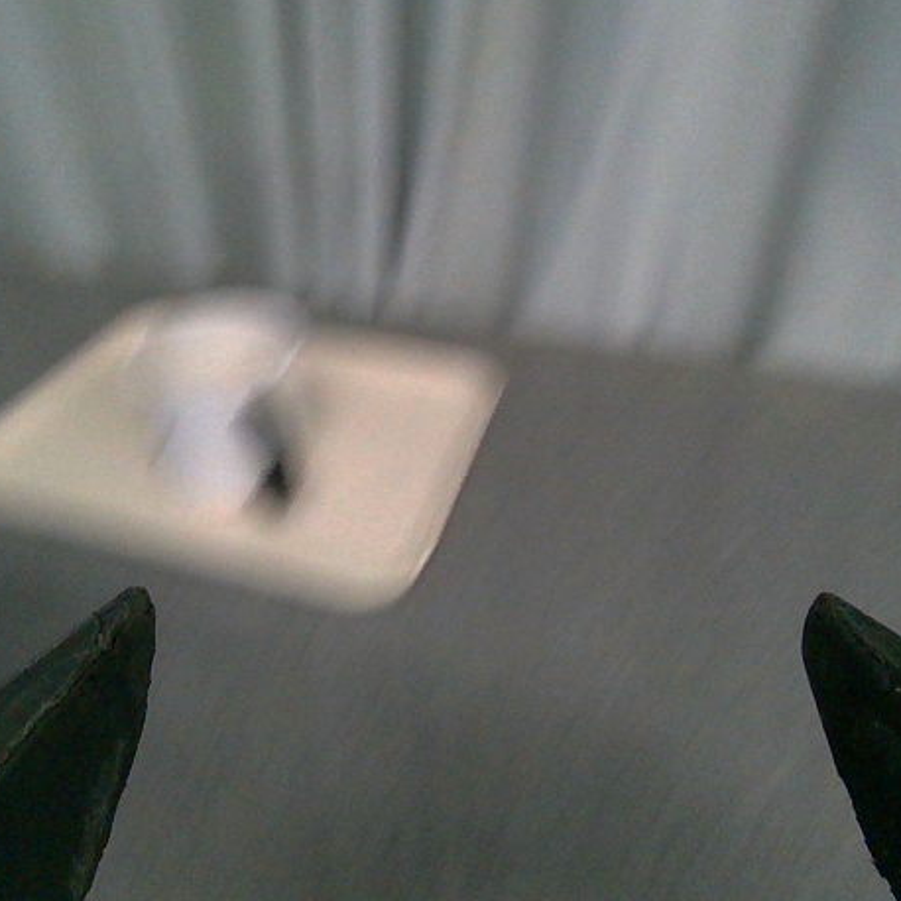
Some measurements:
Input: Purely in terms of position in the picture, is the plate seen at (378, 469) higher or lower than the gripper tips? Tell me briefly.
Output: In the picture, the plate seen at (378, 469) appears higher than the gripper tips.
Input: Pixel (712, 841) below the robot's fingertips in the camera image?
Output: Yes.
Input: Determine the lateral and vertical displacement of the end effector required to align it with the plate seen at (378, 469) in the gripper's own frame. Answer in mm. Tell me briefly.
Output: The gripper should go 29 mm left and 152 mm down.
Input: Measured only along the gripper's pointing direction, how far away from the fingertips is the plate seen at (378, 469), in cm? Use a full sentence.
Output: For the fingertips to be even with the plate seen at (378, 469), the arm must advance 27 cm.
